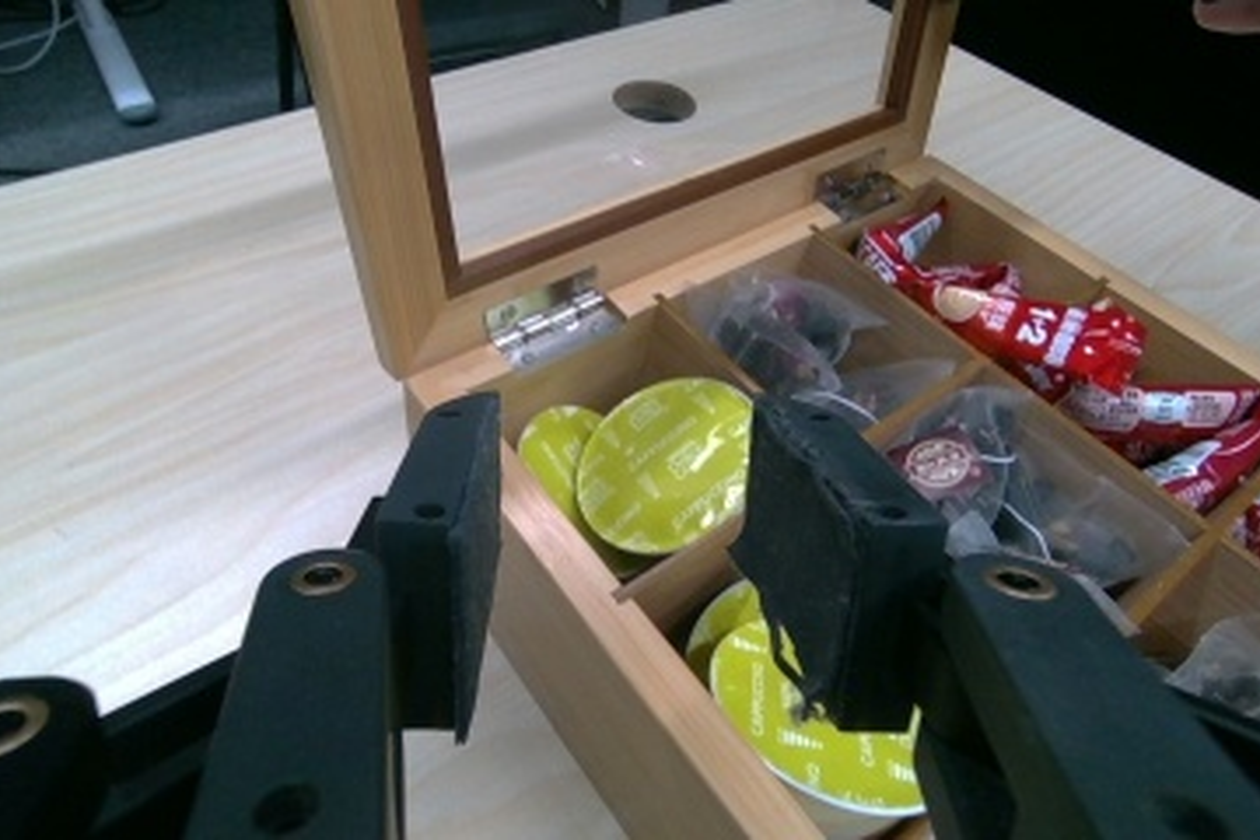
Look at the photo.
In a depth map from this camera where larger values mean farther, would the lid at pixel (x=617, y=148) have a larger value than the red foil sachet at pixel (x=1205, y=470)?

yes

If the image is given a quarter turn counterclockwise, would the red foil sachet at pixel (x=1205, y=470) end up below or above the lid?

above

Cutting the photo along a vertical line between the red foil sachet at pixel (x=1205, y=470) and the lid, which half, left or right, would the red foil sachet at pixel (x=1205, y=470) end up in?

right

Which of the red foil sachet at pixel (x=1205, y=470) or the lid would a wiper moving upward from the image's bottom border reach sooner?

the red foil sachet

